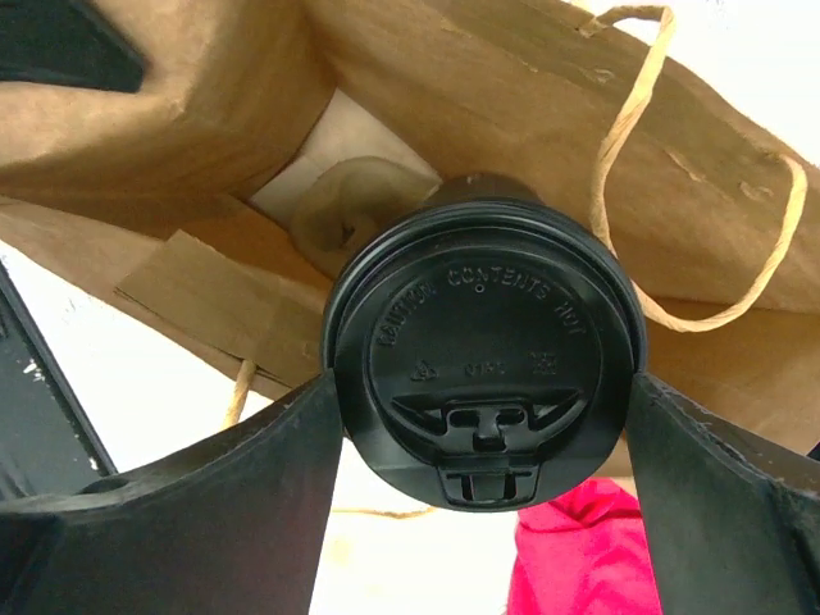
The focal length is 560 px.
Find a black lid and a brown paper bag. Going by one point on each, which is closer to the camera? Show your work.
Black lid: pixel (483, 320), depth: about 13.2 cm
Brown paper bag: pixel (109, 180), depth: about 18.5 cm
Comparison: 13.2 < 18.5
Closer: black lid
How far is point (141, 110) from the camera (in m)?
0.168
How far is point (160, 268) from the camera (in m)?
0.170
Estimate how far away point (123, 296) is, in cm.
15.8
